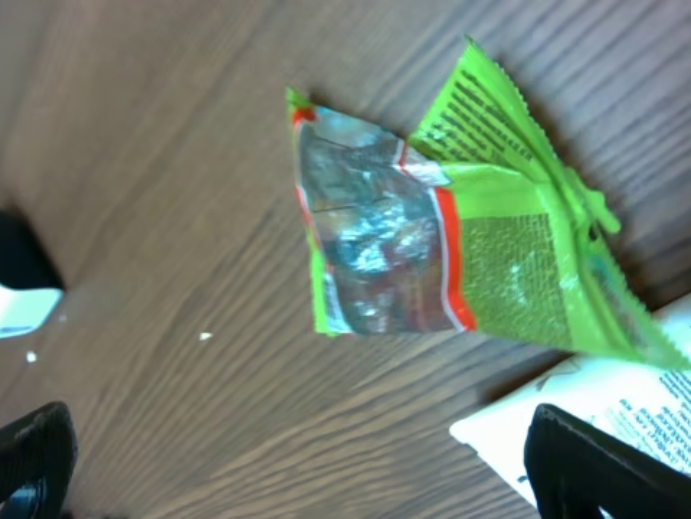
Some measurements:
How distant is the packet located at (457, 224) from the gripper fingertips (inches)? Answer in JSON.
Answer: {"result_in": 6.0}
